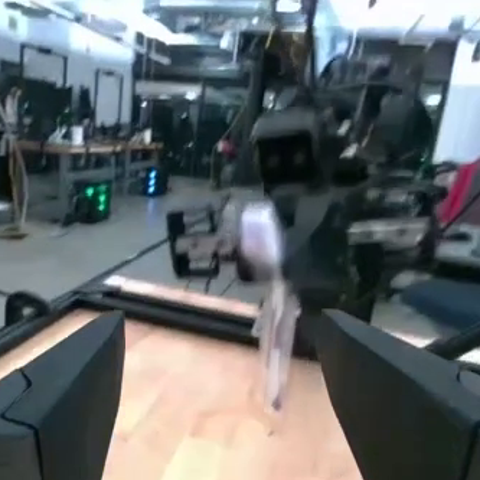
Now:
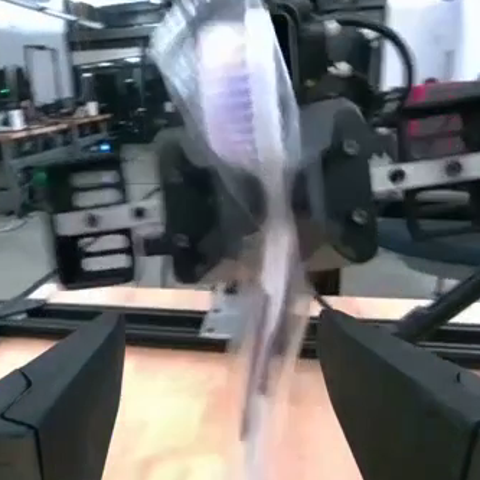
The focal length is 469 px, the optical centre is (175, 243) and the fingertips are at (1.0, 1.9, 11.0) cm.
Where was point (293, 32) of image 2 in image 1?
[362, 100]
